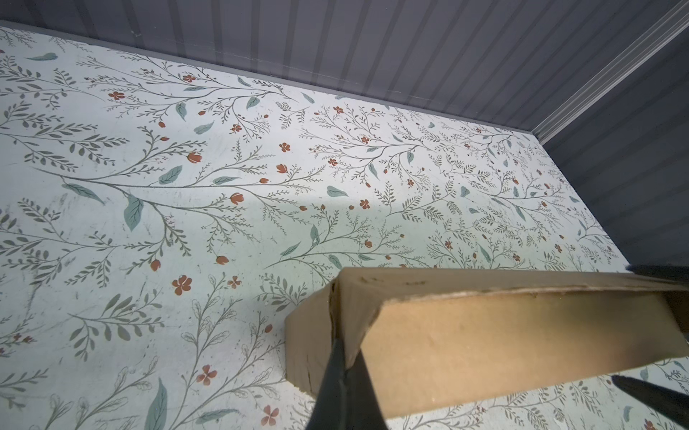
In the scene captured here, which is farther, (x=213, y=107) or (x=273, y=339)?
(x=213, y=107)

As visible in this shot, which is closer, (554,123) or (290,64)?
(290,64)

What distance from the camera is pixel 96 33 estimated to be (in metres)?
0.364

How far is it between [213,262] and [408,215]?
0.269m

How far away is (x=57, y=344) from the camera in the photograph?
18.5 cm

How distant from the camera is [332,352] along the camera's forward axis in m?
0.085

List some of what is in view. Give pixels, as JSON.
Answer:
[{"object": "box", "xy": [484, 342]}]

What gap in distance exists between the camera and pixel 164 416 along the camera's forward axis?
0.606 ft

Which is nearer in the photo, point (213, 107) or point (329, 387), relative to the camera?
point (329, 387)

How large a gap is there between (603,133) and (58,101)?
3.448ft

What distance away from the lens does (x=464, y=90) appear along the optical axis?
57.7cm

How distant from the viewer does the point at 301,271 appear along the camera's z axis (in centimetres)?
27.5

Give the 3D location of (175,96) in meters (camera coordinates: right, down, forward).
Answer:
(-0.237, -0.154, 0.337)

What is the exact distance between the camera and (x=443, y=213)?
1.324ft

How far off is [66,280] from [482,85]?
75.2 centimetres

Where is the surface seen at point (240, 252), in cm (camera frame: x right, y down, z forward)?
(-11.3, 3.9, 26.4)

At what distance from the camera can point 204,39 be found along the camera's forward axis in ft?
1.303

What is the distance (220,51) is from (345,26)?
0.219m
